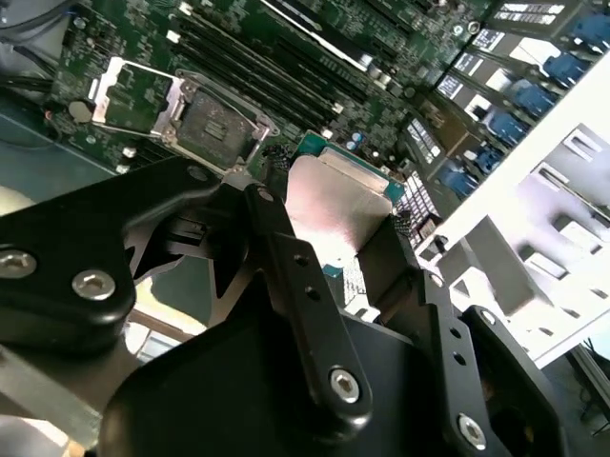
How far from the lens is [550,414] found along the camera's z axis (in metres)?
0.083

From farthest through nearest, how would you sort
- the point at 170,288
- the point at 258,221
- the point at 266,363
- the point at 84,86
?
the point at 84,86, the point at 170,288, the point at 258,221, the point at 266,363

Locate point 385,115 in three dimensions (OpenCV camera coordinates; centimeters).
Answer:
(7.4, -10.0, 33.9)

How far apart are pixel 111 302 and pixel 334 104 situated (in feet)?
0.949

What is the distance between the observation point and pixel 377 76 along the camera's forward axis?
264mm

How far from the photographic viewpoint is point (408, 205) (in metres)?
0.303

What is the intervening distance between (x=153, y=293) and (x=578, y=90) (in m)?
0.293

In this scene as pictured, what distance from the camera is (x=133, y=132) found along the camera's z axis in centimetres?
32.4

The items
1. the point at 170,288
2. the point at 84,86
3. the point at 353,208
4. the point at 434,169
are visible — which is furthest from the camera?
the point at 84,86

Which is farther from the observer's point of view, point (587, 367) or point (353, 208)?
point (587, 367)

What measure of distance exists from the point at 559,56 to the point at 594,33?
0.016 metres

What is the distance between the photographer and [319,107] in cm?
33.3

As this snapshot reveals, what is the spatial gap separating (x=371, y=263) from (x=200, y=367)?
0.095 meters

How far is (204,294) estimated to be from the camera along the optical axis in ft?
1.045

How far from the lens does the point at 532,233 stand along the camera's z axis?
0.410m

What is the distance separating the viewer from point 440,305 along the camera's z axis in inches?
4.15

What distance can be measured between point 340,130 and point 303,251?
274 millimetres

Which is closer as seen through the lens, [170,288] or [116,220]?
[116,220]

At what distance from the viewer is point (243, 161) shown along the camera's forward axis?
1.196ft

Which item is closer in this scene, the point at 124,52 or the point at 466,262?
the point at 124,52

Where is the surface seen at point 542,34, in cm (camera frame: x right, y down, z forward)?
(13.7, -11.0, 21.4)

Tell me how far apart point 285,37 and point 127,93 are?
0.151m

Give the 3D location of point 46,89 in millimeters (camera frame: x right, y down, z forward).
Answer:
(-240, -129, 349)
